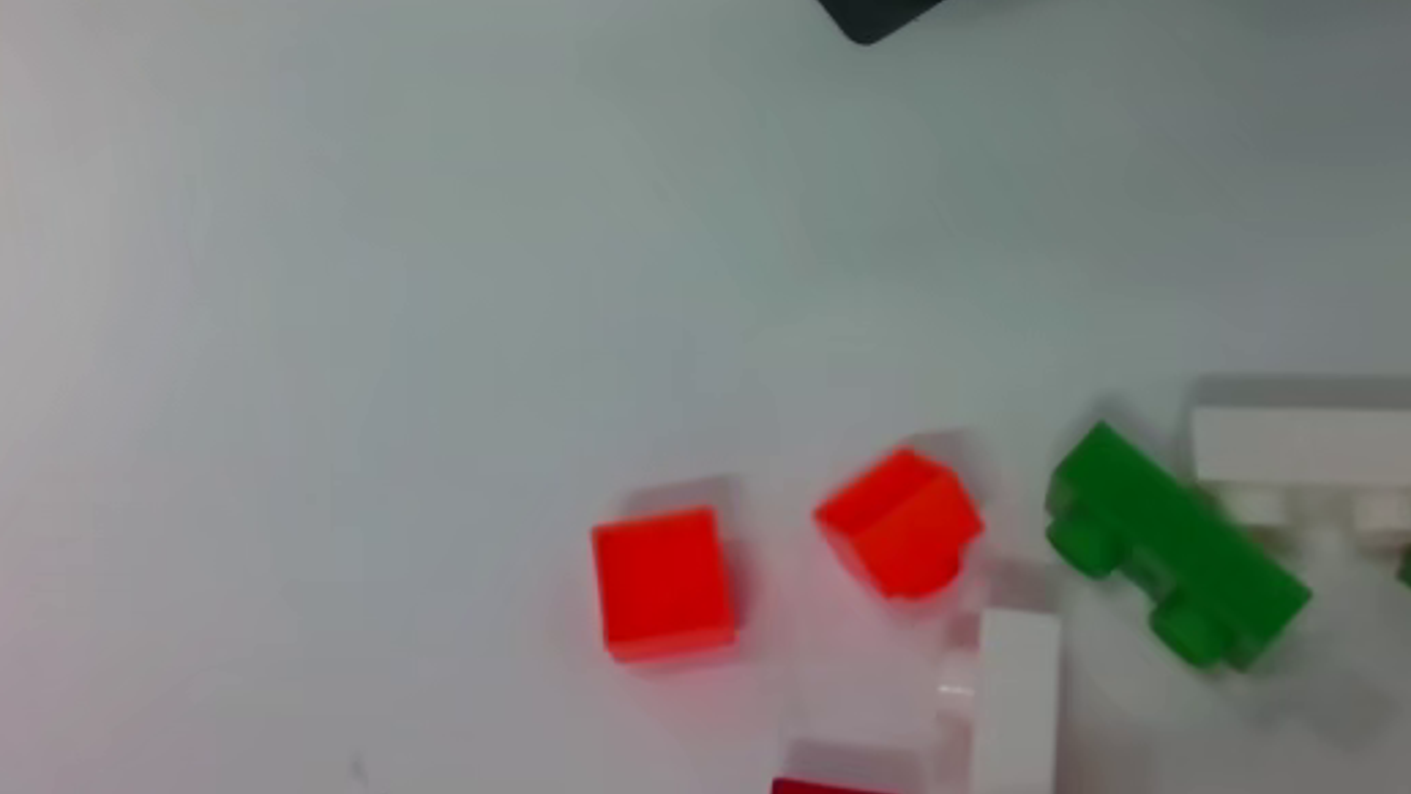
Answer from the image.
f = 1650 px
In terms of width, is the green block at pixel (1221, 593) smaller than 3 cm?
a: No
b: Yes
b

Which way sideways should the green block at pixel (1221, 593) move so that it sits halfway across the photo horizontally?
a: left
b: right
a

